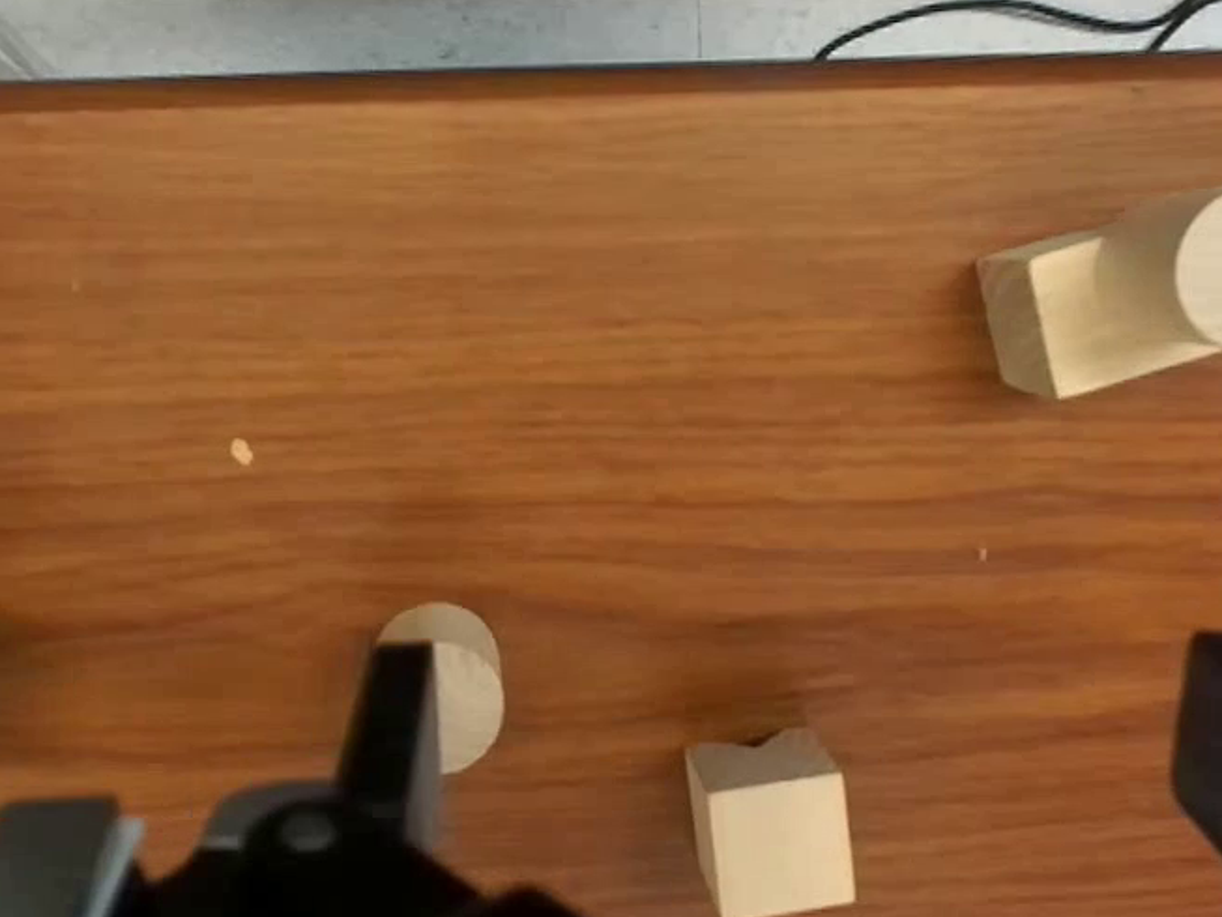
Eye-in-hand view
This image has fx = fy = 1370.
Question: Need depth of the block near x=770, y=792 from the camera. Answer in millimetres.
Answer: 301 mm

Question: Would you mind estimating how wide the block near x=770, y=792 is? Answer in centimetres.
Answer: 3.3 cm

